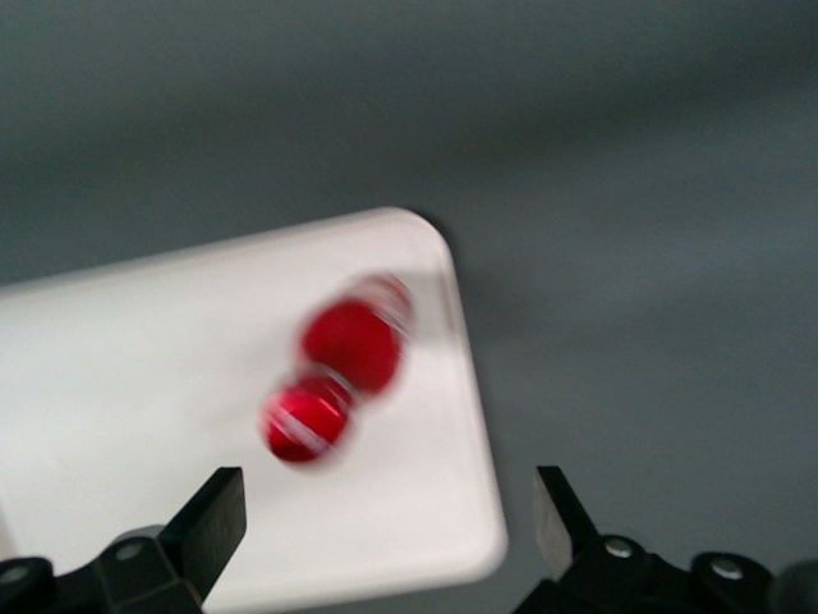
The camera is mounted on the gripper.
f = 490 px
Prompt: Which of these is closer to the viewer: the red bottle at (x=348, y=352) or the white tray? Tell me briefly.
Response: The red bottle, by the look of it.

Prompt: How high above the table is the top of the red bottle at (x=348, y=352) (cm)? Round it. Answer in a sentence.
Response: It reaches 15 cm.

